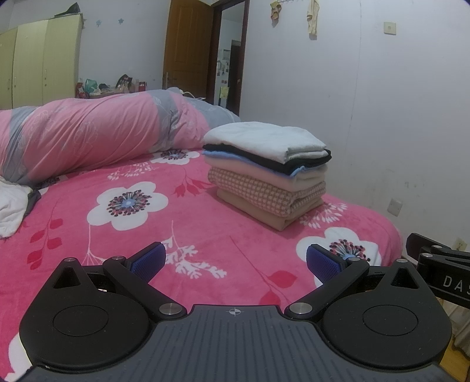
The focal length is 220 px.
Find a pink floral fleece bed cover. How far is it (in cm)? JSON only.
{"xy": [224, 257], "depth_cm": 42.2}
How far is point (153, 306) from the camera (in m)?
0.061
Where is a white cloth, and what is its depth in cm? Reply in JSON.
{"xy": [275, 142], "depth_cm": 47.3}
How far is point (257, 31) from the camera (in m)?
1.633
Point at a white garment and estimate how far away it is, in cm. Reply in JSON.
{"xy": [294, 183], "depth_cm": 45.5}
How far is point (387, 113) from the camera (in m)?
0.984
